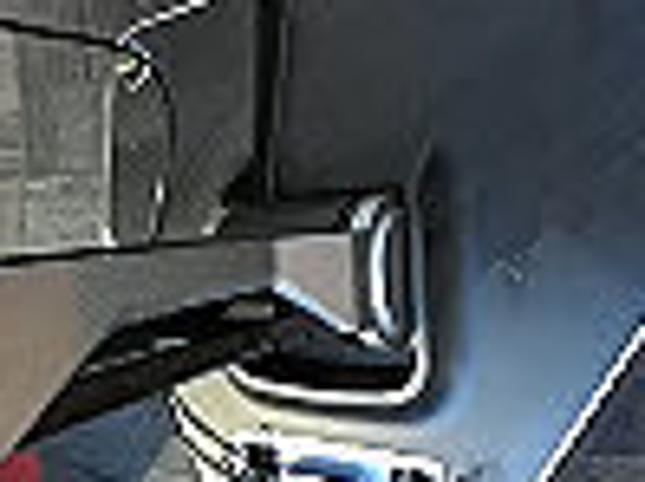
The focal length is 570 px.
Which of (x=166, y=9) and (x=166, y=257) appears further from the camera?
(x=166, y=9)

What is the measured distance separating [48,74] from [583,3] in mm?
1071

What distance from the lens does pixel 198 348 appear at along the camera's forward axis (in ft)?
1.044

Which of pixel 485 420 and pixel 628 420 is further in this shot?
pixel 628 420

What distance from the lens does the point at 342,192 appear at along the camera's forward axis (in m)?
0.559

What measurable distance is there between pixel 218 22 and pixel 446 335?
41.9 centimetres

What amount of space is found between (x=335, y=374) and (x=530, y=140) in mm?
268

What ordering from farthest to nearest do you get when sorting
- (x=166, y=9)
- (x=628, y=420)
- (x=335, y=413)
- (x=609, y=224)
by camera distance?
(x=166, y=9), (x=628, y=420), (x=335, y=413), (x=609, y=224)

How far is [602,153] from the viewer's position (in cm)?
41.8

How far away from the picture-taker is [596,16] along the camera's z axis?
1.393ft

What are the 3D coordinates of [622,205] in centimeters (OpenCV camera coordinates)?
(22.1, -2.6, 41.0)

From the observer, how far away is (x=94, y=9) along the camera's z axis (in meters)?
1.096

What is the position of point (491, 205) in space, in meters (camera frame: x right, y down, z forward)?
(0.139, -0.029, 0.459)

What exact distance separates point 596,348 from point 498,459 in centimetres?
11.6

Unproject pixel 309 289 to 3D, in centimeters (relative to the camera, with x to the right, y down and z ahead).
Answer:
(-0.8, 3.2, 37.7)

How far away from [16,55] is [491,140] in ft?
3.712

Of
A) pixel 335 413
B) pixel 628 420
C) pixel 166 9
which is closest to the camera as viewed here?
pixel 335 413

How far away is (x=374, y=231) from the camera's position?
1.405 ft

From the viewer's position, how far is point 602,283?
1.356ft

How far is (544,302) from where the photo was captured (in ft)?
1.425

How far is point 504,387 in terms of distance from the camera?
445 mm

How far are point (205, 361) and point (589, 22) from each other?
375 millimetres

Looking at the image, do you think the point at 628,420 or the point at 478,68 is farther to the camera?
the point at 628,420
